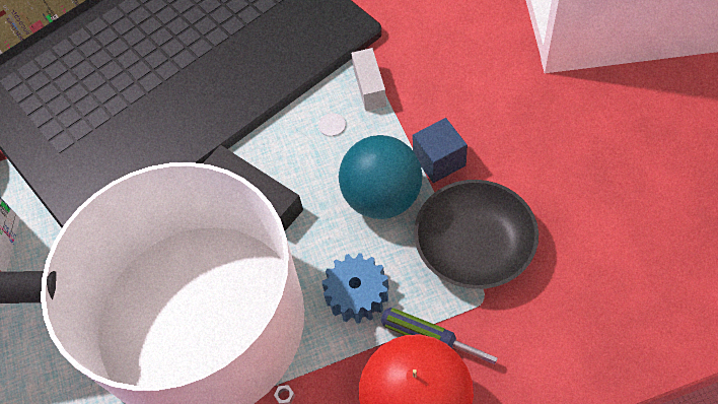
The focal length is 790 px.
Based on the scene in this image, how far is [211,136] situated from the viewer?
2.269 ft

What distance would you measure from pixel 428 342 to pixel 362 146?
0.165m

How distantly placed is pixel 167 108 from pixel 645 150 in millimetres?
415

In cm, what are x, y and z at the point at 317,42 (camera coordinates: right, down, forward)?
(-3.8, -14.7, 73.5)

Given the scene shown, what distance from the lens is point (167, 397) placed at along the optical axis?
51.0 centimetres

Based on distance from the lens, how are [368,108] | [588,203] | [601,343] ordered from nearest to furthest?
[601,343] < [588,203] < [368,108]

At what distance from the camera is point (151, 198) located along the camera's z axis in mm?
605

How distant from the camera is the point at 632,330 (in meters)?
0.588

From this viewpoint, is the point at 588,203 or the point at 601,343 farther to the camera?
the point at 588,203

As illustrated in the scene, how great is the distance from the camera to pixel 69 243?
56.6 centimetres

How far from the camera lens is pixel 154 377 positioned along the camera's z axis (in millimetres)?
594

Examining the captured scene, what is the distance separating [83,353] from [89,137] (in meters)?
0.220

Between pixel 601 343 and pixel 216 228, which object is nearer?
pixel 601 343

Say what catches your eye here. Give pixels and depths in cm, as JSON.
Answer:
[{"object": "screwdriver", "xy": [424, 327], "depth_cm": 58.4}, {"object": "ball", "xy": [380, 177], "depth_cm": 59.8}]

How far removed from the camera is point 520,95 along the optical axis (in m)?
0.703

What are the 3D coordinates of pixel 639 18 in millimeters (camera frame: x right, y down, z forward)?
(233, -152, 662)

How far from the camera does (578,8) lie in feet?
2.116

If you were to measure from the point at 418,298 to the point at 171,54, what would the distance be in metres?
0.332
